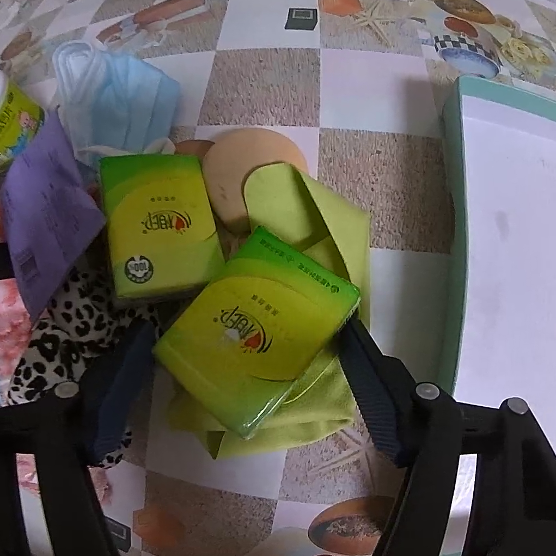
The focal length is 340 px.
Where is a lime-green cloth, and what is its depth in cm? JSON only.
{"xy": [307, 215], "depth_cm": 13.6}
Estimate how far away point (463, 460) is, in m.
0.104
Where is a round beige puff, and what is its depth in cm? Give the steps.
Location: (238, 151)
Edge pixels: (212, 206), (282, 135)
Span in the image = sqrt((282 - 212)^2 + (206 - 135)^2) = 100 px
Real span ≈ 4.7 cm
Depth = focal length * real span / span in the image = 340 * 4.7 / 100 = 16.0 cm
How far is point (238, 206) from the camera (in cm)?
14.5
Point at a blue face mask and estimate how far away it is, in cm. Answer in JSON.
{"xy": [117, 102], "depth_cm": 15.7}
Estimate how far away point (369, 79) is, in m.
0.167
